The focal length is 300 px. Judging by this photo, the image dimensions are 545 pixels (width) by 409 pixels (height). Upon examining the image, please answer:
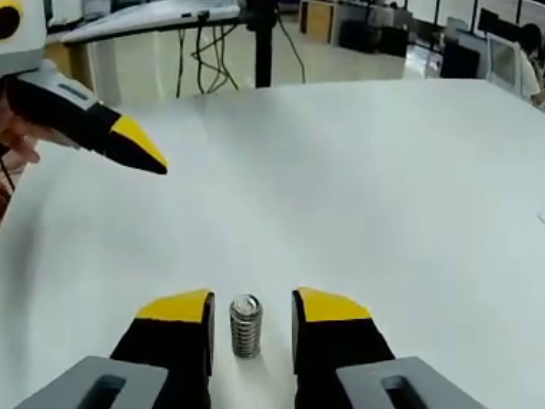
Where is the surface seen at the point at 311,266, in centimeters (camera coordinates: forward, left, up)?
(22.9, -3.0, -4.8)

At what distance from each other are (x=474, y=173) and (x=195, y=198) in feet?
1.170

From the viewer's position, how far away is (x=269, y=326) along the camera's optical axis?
188 mm

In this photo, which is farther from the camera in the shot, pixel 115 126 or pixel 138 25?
pixel 138 25

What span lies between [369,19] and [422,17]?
1.425 metres

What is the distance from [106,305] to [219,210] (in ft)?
0.428

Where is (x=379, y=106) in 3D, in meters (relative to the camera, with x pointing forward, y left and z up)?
(0.498, -0.195, 0.168)

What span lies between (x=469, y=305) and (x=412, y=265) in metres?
0.063

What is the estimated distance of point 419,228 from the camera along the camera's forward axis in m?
0.266

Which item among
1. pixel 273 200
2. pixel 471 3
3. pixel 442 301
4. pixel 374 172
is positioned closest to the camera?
pixel 442 301

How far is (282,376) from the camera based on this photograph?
161 millimetres

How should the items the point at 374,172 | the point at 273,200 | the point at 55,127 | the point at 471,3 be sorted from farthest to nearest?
the point at 471,3 > the point at 374,172 > the point at 273,200 > the point at 55,127

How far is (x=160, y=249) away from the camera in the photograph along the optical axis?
0.230 m

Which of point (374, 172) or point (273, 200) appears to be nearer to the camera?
point (273, 200)

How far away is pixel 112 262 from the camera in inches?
8.37

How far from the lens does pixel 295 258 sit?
0.235m

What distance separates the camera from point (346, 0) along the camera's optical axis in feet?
13.430

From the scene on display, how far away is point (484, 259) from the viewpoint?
233 mm

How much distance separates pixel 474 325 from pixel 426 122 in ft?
1.251

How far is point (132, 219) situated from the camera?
252 mm

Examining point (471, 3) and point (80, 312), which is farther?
point (471, 3)

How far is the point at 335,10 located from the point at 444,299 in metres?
5.016

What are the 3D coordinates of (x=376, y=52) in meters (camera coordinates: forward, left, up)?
(4.335, -1.787, 2.429)
